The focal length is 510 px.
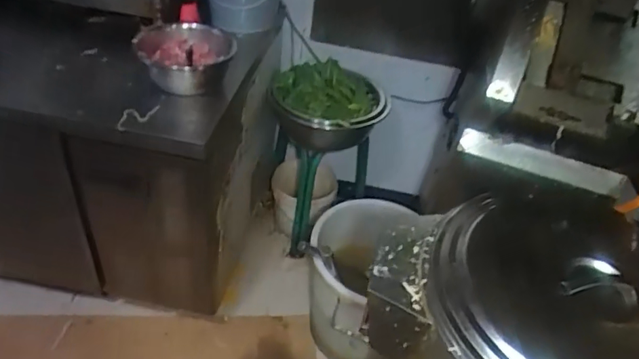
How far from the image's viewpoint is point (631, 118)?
962 mm

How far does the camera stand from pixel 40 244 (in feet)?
5.077

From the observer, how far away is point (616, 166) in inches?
48.82

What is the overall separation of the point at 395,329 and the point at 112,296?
3.729 feet

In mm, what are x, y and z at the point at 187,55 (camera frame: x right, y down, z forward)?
(-296, -278, 1141)

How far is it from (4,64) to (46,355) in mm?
855

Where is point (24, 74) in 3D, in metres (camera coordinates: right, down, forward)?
(-0.713, -0.254, 1.232)

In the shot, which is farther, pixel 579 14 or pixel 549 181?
pixel 549 181

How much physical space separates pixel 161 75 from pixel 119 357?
2.957 feet

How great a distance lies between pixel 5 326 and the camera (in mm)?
1517

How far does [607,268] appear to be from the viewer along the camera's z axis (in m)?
0.811

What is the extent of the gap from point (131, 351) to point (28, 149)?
2.268 feet

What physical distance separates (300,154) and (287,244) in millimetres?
340

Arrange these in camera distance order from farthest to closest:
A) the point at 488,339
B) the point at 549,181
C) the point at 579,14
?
the point at 549,181, the point at 579,14, the point at 488,339

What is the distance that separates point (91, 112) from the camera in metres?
1.120

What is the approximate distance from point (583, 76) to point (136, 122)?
3.237 feet

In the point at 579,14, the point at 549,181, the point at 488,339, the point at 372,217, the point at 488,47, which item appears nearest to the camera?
the point at 488,339

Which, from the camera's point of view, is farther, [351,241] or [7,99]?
[351,241]

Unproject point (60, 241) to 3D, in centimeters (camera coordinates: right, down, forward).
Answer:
(-78.1, 18.7, 153.3)

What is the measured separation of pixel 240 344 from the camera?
1567mm

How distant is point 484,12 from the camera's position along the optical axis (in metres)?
1.281

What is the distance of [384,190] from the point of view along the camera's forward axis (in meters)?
2.020

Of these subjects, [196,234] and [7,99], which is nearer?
[7,99]
